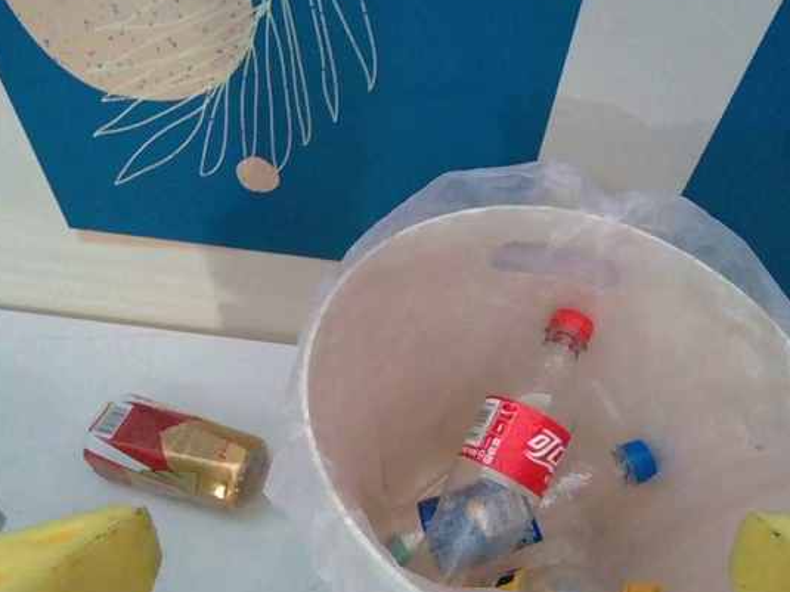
Measured along the approach axis, the fingertips are short of the red-labelled bottle at (513, 449) by 22 cm.
Depth-wise, along the approach, the red-and-gold bottle at (174, 449) lies in front of the fingers by 31 cm.
The left/right gap between the gripper fingers and the red-labelled bottle at (513, 449) measures 4 cm to the right.
Along where the gripper points, the separation between its tips and the bin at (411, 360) is 30 cm.
The sideways correction needed to align the end effector with the red-and-gold bottle at (174, 449) is 22 cm to the left.
The sideways correction needed to align the end effector with the bin is 2 cm to the left.
